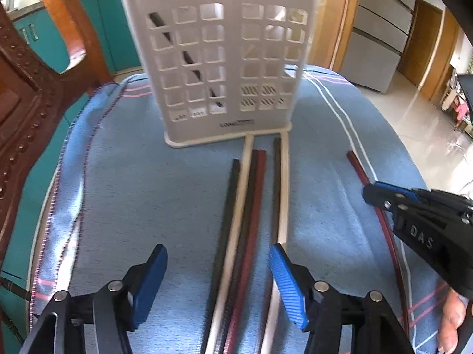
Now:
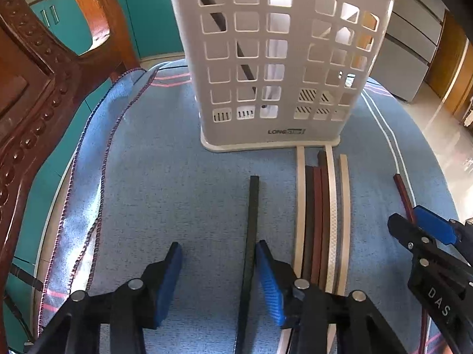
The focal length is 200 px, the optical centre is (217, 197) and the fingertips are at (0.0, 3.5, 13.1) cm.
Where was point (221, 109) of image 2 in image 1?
[177, 109]
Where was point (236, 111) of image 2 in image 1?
[190, 110]
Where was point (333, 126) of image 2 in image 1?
[280, 113]
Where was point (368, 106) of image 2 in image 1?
[321, 94]
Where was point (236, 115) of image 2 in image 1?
[190, 114]
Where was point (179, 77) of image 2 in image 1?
[147, 87]
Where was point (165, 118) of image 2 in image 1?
[136, 122]
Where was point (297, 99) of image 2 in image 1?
[241, 93]
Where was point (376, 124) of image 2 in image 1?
[329, 109]
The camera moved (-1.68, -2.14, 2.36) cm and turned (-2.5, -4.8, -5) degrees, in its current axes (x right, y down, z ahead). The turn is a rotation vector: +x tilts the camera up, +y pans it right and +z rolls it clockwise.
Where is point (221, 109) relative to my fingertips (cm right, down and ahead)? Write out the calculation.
Match in image 1: (177, 109)
Lens distortion: too large to triangulate
Depth by eye ≈ 13.4 cm
Right of the camera ≈ 0.3 cm
Down from the camera ≈ -6.4 cm
Offset = (right, down, depth) - fingertips = (0.3, -6.4, 13.4) - (0.0, 3.5, 13.1) = (0.3, -9.9, 0.3) cm
Between the fingers? no
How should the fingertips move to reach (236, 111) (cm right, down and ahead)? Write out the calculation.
Match in image 1: (190, 110)
Lens distortion: too large to triangulate
Depth by eye ≈ 13.6 cm
Right of the camera ≈ 1.4 cm
Down from the camera ≈ -6.3 cm
Offset = (right, down, depth) - fingertips = (1.4, -6.3, 13.6) - (0.0, 3.5, 13.1) = (1.4, -9.8, 0.5) cm
Between the fingers? no
